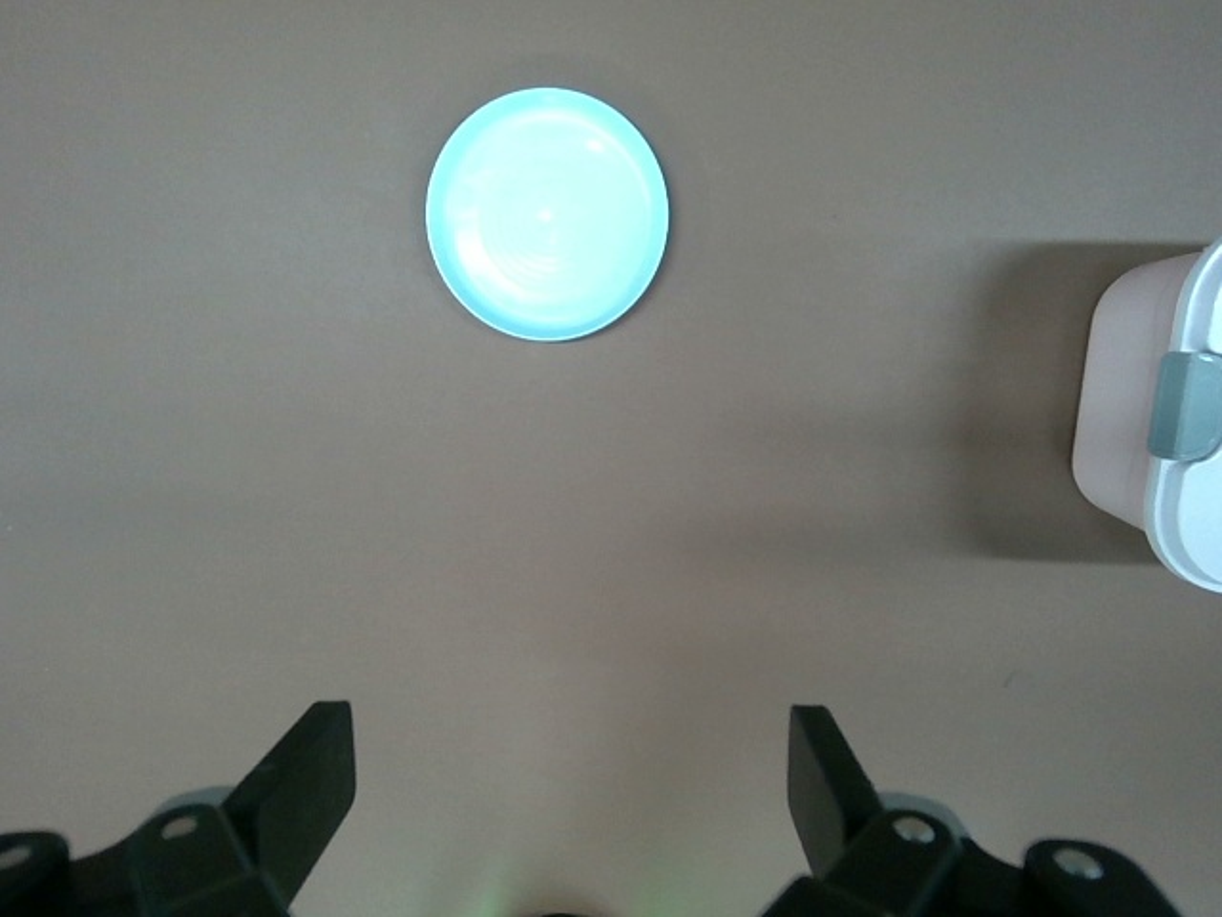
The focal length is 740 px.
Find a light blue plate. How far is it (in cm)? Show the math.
Pixel: (545, 211)
Edges: (547, 88), (547, 341)
Size in pixels = 341 − 88 = 253 px
Real size ≈ 18.6 cm
Distance from the camera = focal length × real size ÷ size in pixels = 740 × 18.6 ÷ 253 = 54.4 cm
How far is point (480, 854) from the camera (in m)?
0.685
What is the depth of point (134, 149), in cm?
57.8
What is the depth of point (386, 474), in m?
0.620
